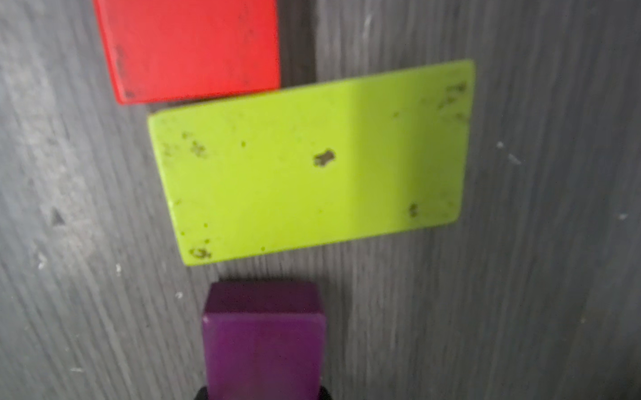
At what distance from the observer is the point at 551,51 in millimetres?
82

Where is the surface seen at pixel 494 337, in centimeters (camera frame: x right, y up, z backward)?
(5.4, -4.1, -10.4)

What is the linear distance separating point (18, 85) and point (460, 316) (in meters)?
0.127

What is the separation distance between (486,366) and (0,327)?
149 mm

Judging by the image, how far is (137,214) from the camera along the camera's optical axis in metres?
0.068

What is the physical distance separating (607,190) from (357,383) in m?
0.086

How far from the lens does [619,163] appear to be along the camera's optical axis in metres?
0.095

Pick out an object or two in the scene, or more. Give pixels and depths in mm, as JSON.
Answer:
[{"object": "purple block", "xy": [264, 367], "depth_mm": 71}]

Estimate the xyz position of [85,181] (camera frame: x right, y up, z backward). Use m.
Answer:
(-0.055, 0.004, -0.063)

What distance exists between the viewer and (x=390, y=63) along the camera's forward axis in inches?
2.91

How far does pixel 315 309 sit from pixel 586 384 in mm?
111

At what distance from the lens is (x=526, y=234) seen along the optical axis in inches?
3.75

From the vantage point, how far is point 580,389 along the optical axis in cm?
11.9

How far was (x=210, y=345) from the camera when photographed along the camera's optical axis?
0.067 m

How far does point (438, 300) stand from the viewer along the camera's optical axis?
3.74 inches

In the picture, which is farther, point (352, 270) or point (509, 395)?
point (509, 395)

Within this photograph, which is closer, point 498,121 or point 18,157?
point 18,157

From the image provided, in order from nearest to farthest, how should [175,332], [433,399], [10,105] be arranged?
1. [10,105]
2. [175,332]
3. [433,399]
